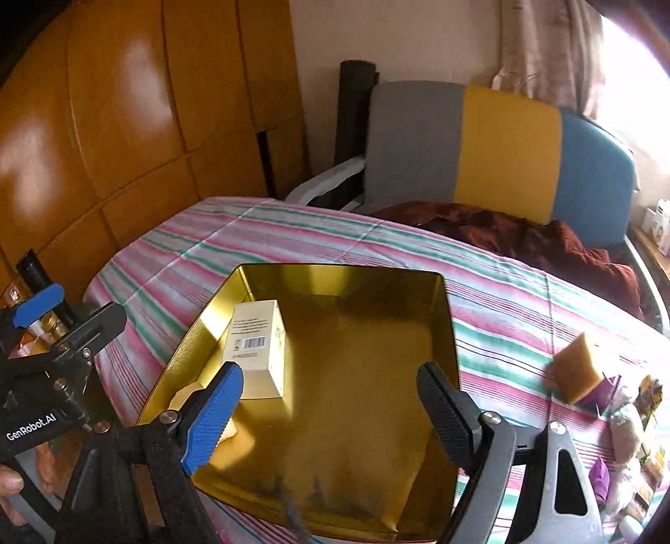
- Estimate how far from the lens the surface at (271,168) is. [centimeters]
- About 114 centimeters.
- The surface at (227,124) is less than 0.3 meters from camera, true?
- No.
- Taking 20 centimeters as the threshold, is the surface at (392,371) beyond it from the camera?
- Yes.
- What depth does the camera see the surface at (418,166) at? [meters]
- Its depth is about 0.82 meters.
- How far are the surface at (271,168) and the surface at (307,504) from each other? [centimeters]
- About 128 centimeters apart.
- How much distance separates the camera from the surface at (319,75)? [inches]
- That's 38 inches.
